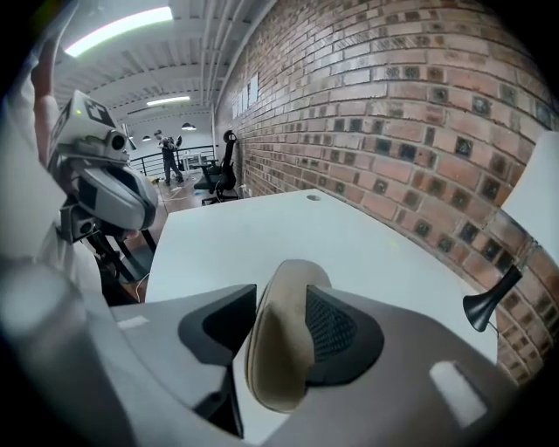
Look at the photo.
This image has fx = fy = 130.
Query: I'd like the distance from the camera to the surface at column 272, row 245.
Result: Maybe 10.5 inches.
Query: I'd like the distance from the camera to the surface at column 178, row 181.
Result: Maybe 133.1 inches.
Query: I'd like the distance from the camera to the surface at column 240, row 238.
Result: Maybe 11.0 inches.
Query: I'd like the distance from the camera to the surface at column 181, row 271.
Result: Maybe 7.6 inches.
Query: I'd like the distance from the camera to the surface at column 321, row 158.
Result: Maybe 21.2 inches.
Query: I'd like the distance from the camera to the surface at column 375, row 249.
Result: Maybe 10.6 inches.
